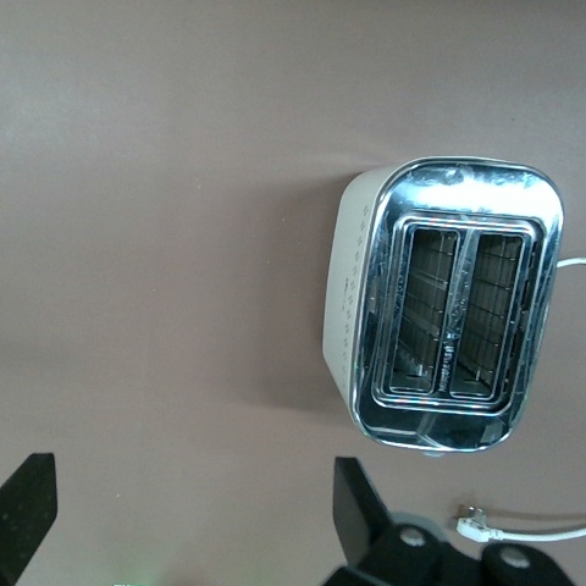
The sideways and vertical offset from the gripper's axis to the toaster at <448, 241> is 19.4 centimetres to the right and 7.8 centimetres up.
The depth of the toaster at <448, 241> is 39.0 centimetres.
